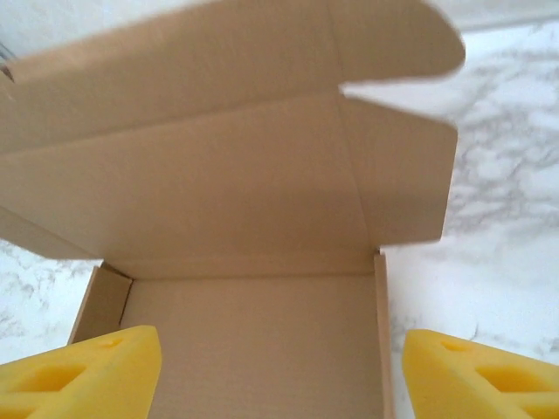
Distance (the spot at (155,100), the spot at (171,279)) (m)	0.266
sensor-to-spot at (323,284) distance (m)	0.318
measured distance the spot at (323,284) to the spot at (370,239) (m)	0.088
camera range to the spot at (155,100) (m)	0.147
further back: the spot at (383,383) or the spot at (448,117)	spot at (448,117)
distance camera to the spot at (163,98) (m)	0.145
3D distance between the spot at (383,383) and the spot at (163,98) (m)	0.217
